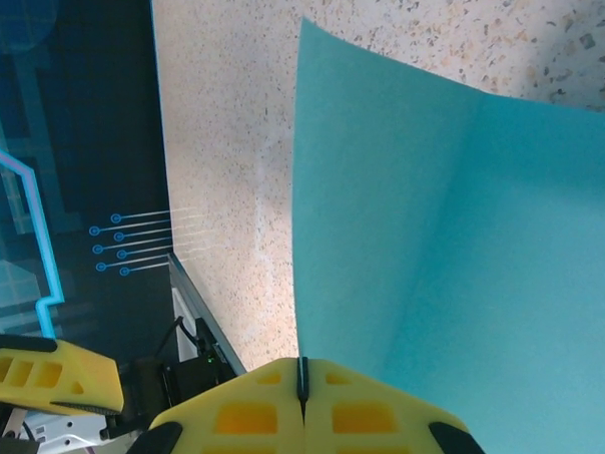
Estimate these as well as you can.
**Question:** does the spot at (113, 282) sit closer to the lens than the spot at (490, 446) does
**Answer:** no

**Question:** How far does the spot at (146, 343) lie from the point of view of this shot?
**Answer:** about 833 mm

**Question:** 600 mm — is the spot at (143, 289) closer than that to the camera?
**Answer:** no

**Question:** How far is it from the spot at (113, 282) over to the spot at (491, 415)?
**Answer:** about 746 mm

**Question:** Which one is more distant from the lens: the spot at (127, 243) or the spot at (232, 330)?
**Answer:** the spot at (127, 243)

